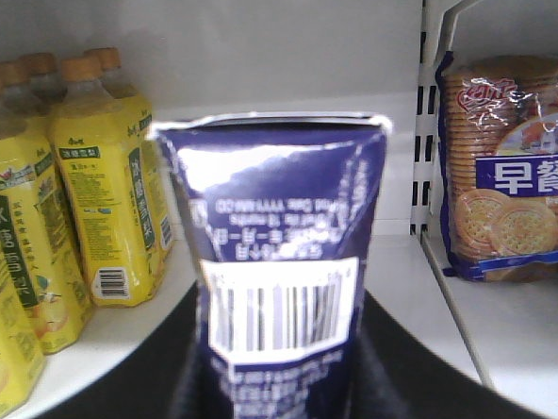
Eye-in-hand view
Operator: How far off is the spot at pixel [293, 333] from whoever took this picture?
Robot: 79 mm.
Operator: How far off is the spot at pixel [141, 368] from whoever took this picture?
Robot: 73 mm.
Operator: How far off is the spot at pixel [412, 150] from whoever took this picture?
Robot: 467 mm.
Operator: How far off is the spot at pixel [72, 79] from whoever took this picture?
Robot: 359 mm.
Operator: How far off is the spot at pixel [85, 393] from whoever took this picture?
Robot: 67 mm.
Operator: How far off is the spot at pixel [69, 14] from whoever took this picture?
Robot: 436 mm.
